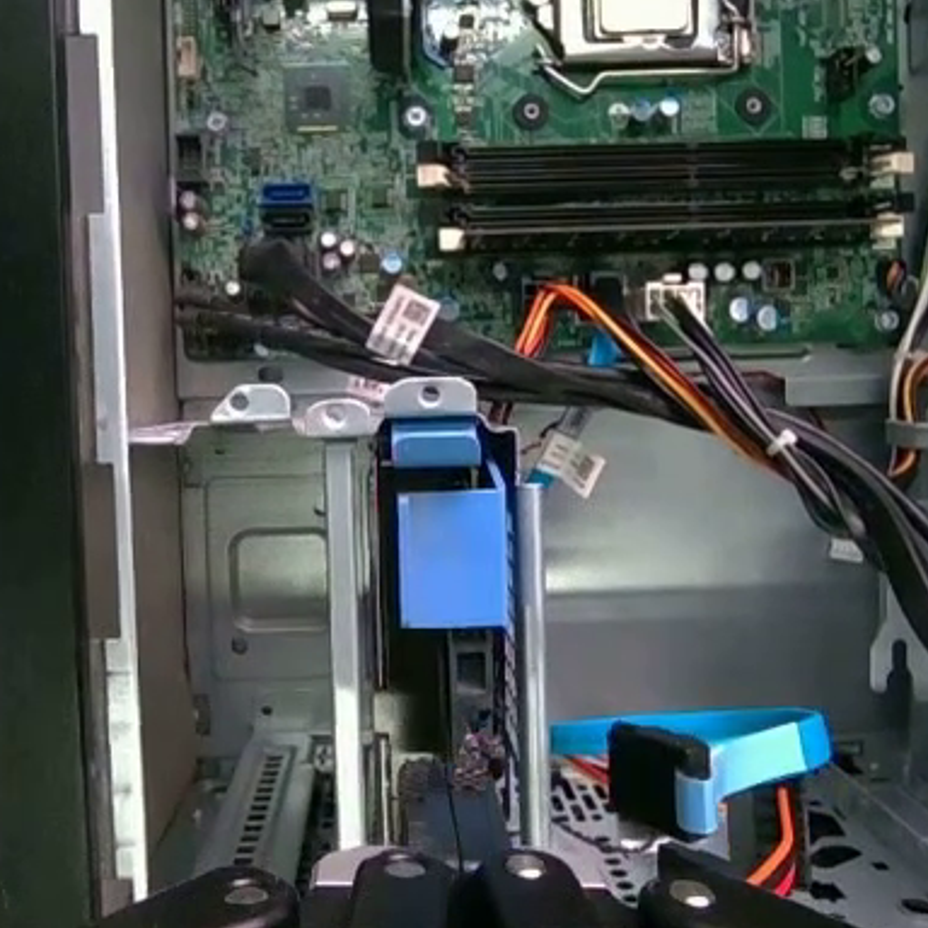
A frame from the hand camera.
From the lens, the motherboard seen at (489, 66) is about 0.32 meters away.
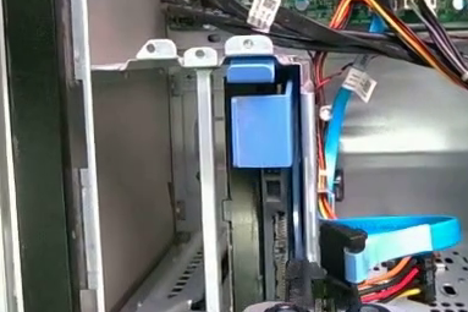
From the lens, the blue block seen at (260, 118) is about 0.18 meters away.
